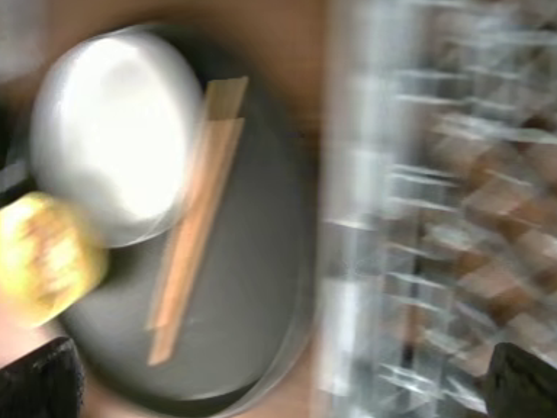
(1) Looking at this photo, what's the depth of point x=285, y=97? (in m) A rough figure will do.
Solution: Point x=285, y=97 has a depth from the camera of 0.37 m.
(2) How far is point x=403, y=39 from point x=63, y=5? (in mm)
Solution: A string stretched from point x=403, y=39 to point x=63, y=5 would measure 356 mm.
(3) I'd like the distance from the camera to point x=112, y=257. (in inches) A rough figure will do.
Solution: Point x=112, y=257 lies at roughly 19 in from the camera.
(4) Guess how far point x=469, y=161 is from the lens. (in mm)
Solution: In camera coordinates, point x=469, y=161 has a depth of 302 mm.
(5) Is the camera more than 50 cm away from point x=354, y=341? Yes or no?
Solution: no
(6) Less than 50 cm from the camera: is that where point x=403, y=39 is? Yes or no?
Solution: yes
